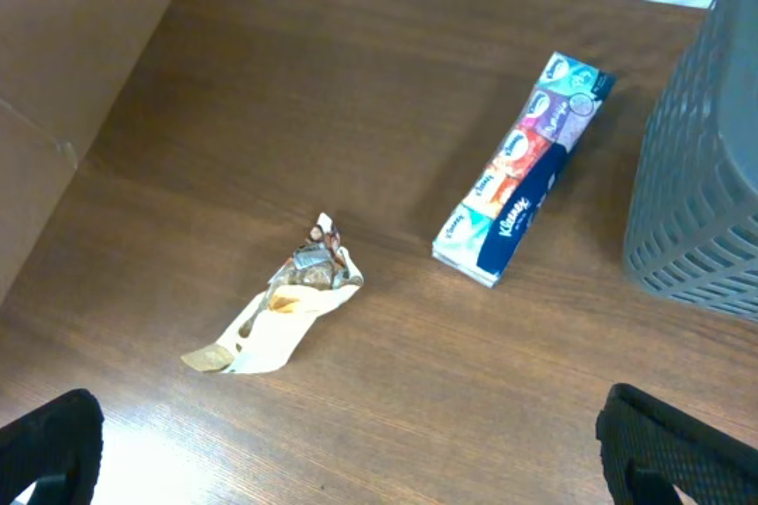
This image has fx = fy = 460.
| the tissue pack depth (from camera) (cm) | 46.8 |
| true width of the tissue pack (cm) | 6.6 |
